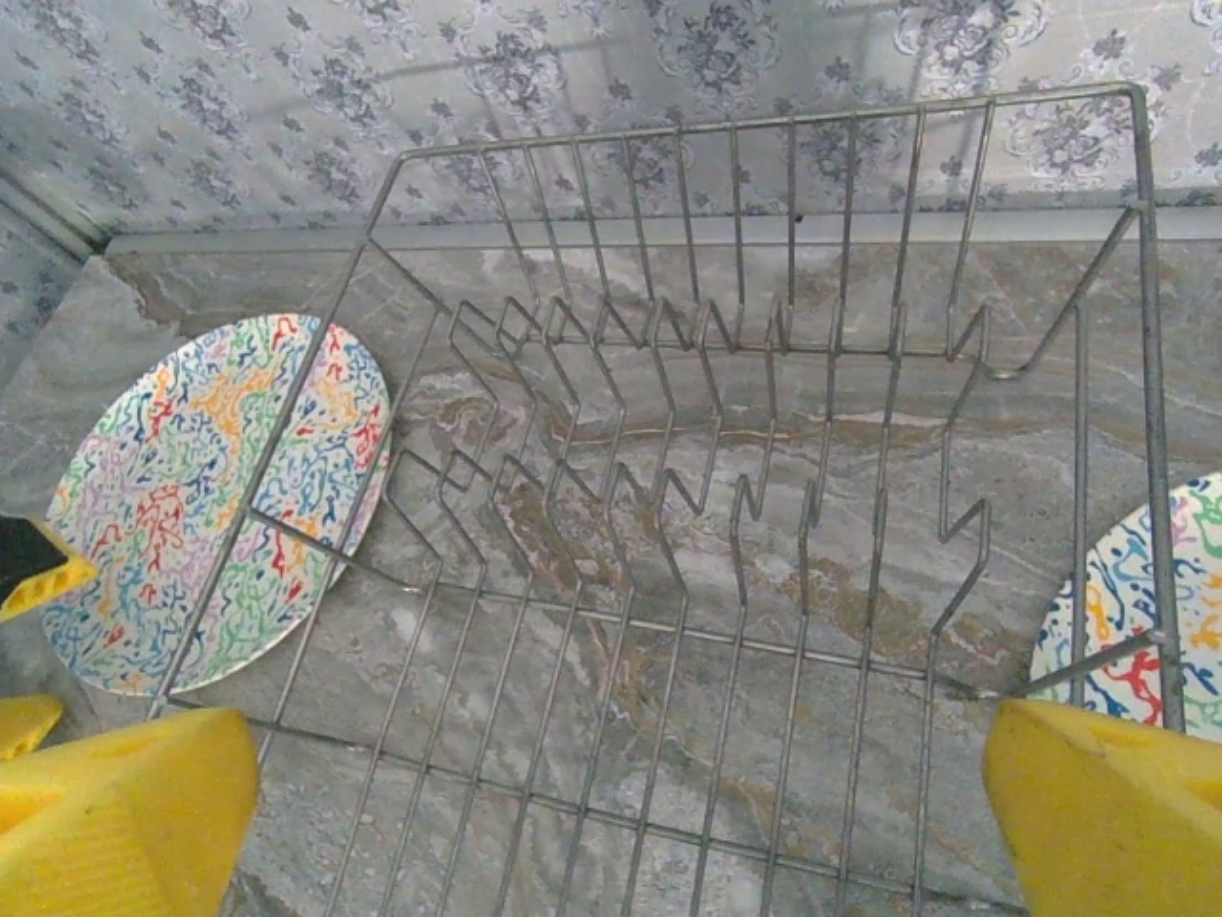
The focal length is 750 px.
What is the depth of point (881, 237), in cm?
41.5
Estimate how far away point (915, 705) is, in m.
0.306
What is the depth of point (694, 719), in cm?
32.9
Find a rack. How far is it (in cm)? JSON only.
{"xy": [728, 392], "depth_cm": 39.8}
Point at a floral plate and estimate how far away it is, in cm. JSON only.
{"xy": [146, 501], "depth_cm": 48.2}
